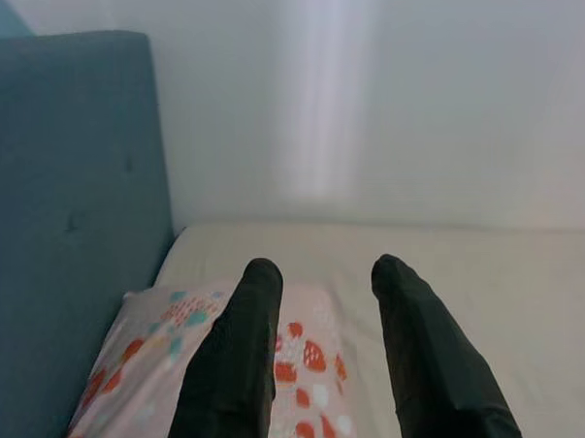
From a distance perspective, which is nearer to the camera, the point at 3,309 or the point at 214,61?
the point at 3,309

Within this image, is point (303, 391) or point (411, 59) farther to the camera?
point (411, 59)

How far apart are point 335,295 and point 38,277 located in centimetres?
51.5

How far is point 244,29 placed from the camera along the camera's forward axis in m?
0.818

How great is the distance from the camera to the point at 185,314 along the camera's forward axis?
0.542 meters

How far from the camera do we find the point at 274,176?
3.186 ft

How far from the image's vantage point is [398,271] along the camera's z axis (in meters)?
0.095

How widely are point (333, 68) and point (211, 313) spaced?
0.593 metres

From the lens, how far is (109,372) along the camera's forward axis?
492 millimetres

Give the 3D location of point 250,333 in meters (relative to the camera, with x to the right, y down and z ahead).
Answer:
(-0.008, 0.021, 0.072)

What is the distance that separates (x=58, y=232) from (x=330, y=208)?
0.663 metres

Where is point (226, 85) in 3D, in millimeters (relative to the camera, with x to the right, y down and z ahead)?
(-144, -292, 867)

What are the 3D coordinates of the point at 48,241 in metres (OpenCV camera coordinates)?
(-0.280, 0.026, 0.460)

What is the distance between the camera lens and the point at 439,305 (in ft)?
0.265

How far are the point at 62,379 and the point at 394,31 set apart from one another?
846 millimetres

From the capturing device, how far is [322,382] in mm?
482

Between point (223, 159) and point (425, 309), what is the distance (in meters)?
0.898

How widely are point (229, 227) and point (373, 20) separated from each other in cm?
57.0

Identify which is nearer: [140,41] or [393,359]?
[393,359]

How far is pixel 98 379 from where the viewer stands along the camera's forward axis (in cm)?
50.1

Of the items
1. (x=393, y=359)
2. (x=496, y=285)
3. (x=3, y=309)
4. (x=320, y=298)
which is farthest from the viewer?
(x=496, y=285)

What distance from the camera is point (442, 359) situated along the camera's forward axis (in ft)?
0.221

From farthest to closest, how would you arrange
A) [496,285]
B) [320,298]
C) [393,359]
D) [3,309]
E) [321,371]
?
[496,285]
[320,298]
[321,371]
[3,309]
[393,359]
